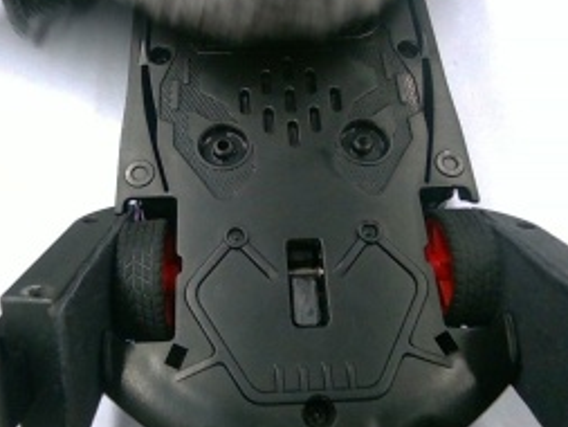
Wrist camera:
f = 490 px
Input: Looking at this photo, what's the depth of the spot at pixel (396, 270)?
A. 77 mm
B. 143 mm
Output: A
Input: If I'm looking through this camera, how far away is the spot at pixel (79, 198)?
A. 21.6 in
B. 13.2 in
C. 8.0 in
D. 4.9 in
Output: D
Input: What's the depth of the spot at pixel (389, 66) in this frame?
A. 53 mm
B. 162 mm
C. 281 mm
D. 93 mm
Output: D
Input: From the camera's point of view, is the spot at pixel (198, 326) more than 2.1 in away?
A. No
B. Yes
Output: B
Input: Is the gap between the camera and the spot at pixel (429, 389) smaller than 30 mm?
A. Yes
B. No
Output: B
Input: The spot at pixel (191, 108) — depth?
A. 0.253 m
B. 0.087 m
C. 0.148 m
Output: B
